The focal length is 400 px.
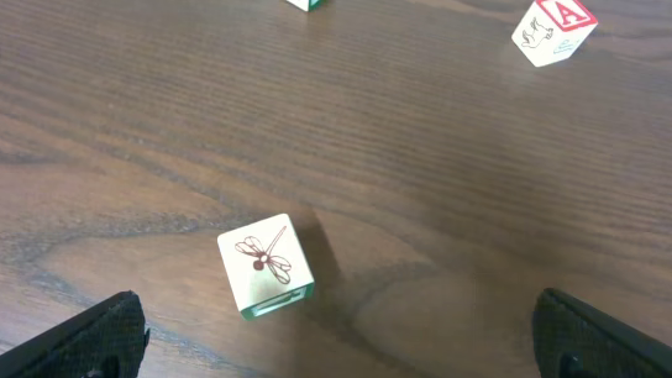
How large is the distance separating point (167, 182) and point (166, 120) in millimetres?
37

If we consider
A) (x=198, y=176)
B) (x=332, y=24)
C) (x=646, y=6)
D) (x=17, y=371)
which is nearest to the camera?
(x=17, y=371)

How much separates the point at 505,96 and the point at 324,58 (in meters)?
0.11

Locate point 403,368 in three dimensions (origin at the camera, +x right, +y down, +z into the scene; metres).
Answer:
(0.028, 0.076, 0.171)

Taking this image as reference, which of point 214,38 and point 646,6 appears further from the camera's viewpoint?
point 646,6

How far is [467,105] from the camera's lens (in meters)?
0.24

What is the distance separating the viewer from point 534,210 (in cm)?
21.1

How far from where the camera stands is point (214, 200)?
0.19m

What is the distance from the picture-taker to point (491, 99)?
0.24 metres

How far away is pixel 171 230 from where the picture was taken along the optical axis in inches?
7.29

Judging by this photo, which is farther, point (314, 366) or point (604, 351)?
point (314, 366)

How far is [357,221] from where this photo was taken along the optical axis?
0.20 meters

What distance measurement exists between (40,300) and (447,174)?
19.7 cm

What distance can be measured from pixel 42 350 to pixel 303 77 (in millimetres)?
192

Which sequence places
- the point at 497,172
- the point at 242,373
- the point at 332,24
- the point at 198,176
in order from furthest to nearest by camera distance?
1. the point at 332,24
2. the point at 497,172
3. the point at 198,176
4. the point at 242,373

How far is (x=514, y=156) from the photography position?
225 mm

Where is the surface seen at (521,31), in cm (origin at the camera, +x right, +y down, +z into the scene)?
(12.2, -10.3, 25.9)

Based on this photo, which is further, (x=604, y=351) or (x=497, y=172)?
(x=497, y=172)

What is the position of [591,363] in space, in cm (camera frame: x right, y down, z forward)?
(4.6, 3.2, 7.4)

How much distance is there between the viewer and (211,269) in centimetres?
18.0

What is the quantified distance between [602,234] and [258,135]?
0.614 ft

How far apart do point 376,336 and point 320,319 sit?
2.5 centimetres

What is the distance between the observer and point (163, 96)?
0.708 feet
